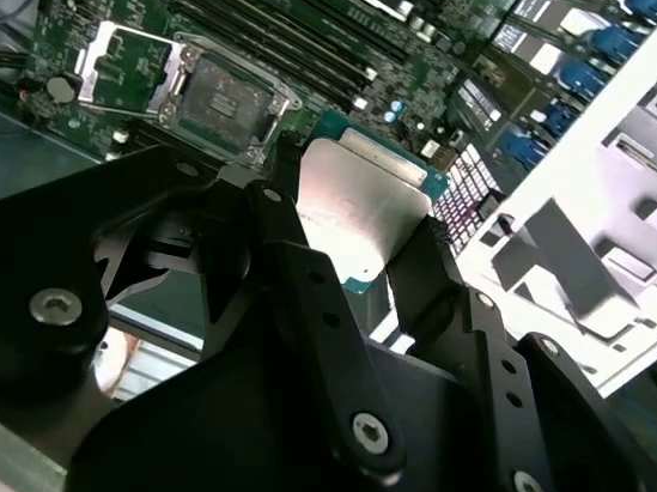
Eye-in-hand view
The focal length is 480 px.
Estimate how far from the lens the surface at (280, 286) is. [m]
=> Relative to the camera, the surface at (280, 286) sits at a depth of 0.082 metres.
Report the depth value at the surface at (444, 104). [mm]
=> The estimated depth of the surface at (444, 104) from the camera is 353 millimetres.
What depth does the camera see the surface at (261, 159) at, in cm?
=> The surface at (261, 159) has a depth from the camera of 37.9 centimetres.
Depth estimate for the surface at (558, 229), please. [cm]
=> The camera sees the surface at (558, 229) at a depth of 37.7 centimetres.
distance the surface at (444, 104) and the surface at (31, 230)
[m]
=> Between the surface at (444, 104) and the surface at (31, 230), the distance is 0.328 metres.
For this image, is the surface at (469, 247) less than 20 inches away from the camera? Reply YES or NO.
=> YES
